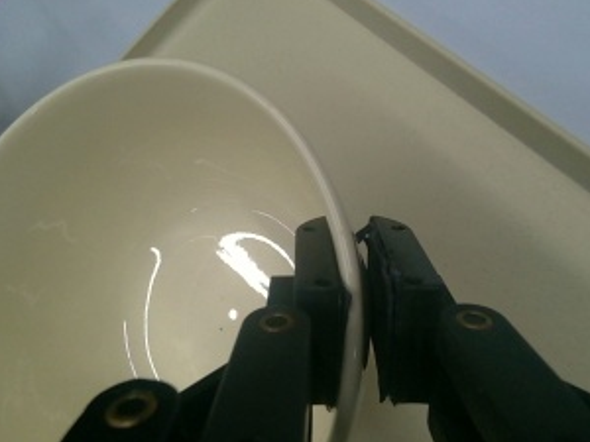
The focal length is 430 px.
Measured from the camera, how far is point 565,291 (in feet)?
0.47

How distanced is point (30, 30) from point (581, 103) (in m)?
0.36

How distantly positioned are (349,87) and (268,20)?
2.72 inches

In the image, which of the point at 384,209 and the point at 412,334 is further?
the point at 384,209

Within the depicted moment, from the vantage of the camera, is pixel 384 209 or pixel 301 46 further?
pixel 301 46

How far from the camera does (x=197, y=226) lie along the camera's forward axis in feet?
0.51

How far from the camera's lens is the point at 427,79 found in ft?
0.61

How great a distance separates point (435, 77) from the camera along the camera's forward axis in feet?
0.60

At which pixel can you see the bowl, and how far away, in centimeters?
[95,283], 15.0 centimeters

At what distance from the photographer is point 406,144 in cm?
18.3

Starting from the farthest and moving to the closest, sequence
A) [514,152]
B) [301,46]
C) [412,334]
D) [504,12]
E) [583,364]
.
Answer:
1. [301,46]
2. [504,12]
3. [514,152]
4. [583,364]
5. [412,334]

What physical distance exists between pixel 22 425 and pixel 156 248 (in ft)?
0.22

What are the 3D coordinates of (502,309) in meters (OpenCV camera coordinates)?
(0.075, 0.032, 0.151)

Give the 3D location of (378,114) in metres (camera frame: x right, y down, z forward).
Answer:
(0.038, -0.048, 0.192)

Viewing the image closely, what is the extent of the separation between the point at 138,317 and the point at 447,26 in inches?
7.12

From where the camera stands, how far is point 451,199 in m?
0.17

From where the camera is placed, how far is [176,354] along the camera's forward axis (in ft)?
0.52

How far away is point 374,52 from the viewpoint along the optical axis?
0.20 m
